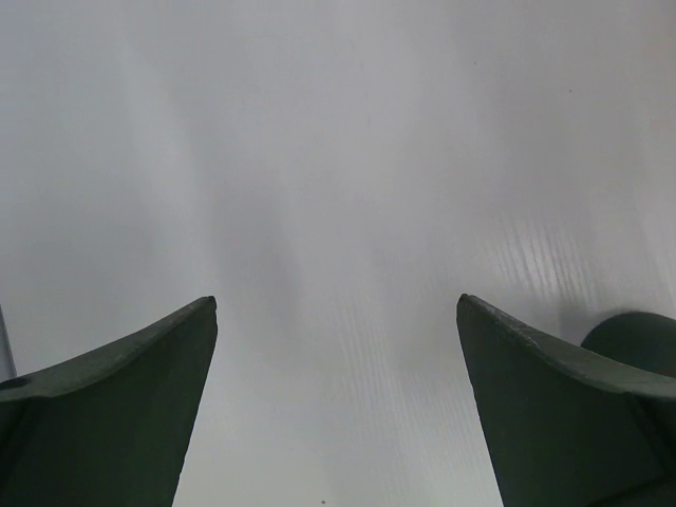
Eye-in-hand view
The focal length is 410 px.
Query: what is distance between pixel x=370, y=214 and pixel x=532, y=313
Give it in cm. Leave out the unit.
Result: 13.6
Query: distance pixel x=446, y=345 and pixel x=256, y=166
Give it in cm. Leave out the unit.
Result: 18.8
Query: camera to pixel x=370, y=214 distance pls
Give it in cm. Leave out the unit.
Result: 29.7
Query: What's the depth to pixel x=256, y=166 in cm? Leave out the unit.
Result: 29.9
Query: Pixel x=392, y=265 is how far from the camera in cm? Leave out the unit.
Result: 29.7
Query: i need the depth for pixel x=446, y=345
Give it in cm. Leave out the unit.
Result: 29.5
